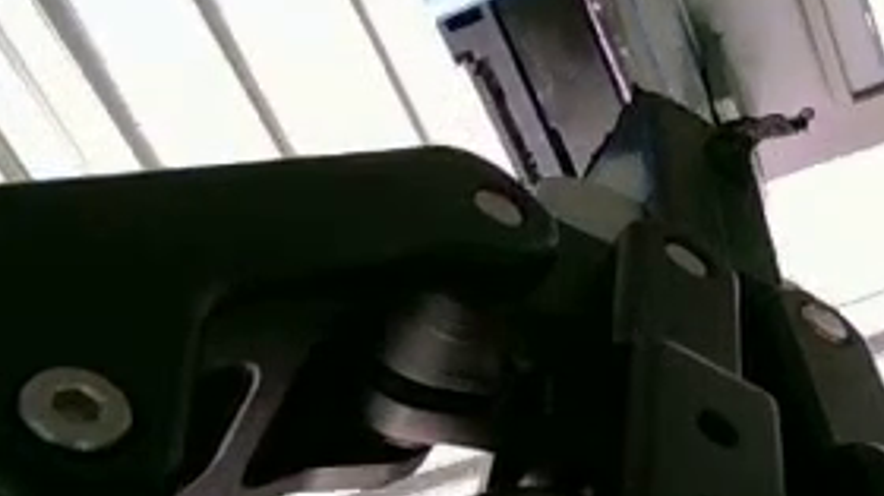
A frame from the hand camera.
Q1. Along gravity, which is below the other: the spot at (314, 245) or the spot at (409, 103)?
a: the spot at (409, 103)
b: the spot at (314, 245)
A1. a

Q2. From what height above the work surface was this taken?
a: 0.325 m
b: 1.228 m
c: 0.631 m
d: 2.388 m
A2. a

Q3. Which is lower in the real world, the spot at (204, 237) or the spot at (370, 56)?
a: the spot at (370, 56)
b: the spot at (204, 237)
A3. a

